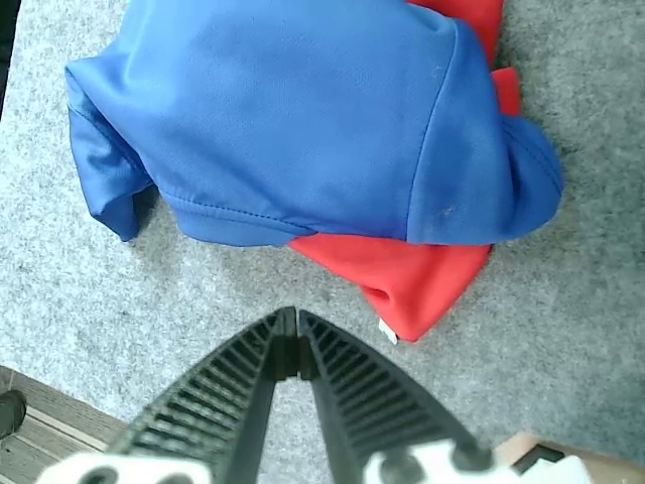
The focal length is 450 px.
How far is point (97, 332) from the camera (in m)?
0.345
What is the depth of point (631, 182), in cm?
23.0
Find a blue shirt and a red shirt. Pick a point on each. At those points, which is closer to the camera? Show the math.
Blue shirt: at (323, 111), depth: about 20.1 cm
Red shirt: at (423, 282), depth: about 24.1 cm
Depths: 20.1 < 24.1
Closer to the camera: blue shirt
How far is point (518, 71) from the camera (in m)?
0.247
